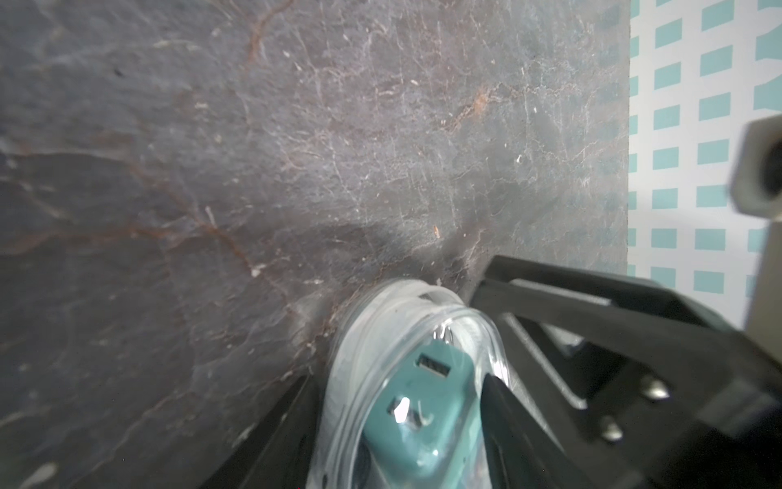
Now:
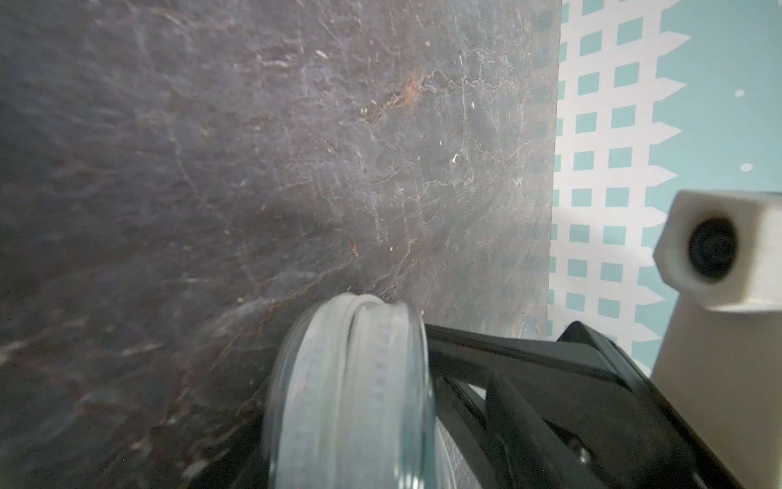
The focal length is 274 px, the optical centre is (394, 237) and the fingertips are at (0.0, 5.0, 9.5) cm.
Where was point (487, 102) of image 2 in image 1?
[549, 106]
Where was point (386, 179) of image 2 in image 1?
[460, 176]
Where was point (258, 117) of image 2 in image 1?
[376, 131]
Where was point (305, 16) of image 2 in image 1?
[404, 56]
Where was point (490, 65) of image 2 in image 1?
[551, 72]
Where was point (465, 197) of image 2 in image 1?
[530, 194]
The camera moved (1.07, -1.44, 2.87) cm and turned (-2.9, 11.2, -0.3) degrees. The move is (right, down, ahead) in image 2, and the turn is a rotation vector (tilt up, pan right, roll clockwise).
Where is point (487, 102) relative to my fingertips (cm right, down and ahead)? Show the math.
Same point in image 1: (549, 106)
Lens distortion: small
With the camera's turn undone = (549, 106) rotated by (2.9, -11.2, 0.3) degrees = (488, 101)
Shift in x = 488 - 487 = 1 px, too small to triangulate
Estimated depth ≈ 21.8 cm
Right of the camera ≈ 7.4 cm
Down from the camera ≈ -10.1 cm
From the fingertips = (right, down, depth) - fingertips = (7.4, -10.1, 21.8) - (0.0, 5.0, 9.5) = (7.4, -15.1, 12.3) cm
Would closing now pinch that exact spot? no
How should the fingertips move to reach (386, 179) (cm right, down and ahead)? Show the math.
Same point in image 1: (460, 176)
Lens distortion: small
With the camera's turn undone = (460, 176) rotated by (2.9, -11.2, 0.3) degrees = (406, 163)
Shift in x = 406 - 386 = 20 px
Pixels from centre = 406 - 394 = 12 px
Depth = (focal length * move right - pixels from centre * move ahead) / shift = (274 * 1.07 - 12 * 2.87) / 20 = (293.18 - 34.44) / 20 = 258.74 / 20 = 12.9 cm
Right of the camera = (x - centre x) * depth / focal length = (386 - 394) * 12.9 / 274 = -0.4 cm
Down from the camera = (y - centre y) * depth / focal length = (179 - 237) * 12.9 / 274 = -2.7 cm
From the fingertips = (right, down, depth) - fingertips = (-0.4, -2.7, 12.9) - (0.0, 5.0, 9.5) = (-0.4, -7.7, 3.4) cm
Would closing now pinch that exact spot? no
